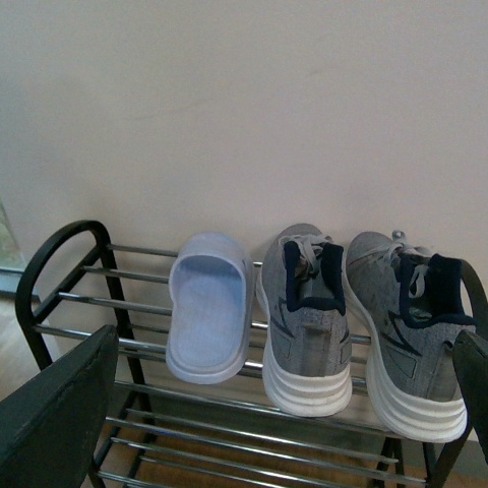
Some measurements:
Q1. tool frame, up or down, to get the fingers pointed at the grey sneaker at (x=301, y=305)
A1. down

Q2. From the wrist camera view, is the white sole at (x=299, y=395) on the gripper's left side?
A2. nope

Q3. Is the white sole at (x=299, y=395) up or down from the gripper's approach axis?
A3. down

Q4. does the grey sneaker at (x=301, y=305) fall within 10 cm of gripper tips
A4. nope

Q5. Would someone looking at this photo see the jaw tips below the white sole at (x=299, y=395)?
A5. nope

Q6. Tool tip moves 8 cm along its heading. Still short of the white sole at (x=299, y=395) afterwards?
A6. yep

